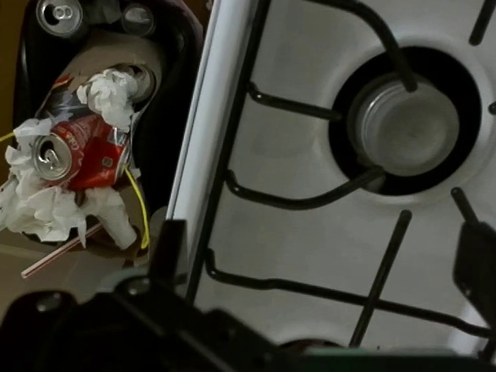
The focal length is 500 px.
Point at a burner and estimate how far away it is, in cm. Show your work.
Position in the image: (408, 132)
Opposite edges: (330, 138), (480, 104)
Size in the image = sqrt((480 - 330)**2 + (138 - 104)**2) = 154 px
Physical size ~ 9.8 cm
Depth = focal length * physical size / size in the image = 500 * 9.8 / 154 = 31.8 cm
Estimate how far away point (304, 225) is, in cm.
35.7
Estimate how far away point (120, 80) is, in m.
0.56
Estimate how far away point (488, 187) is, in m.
0.35
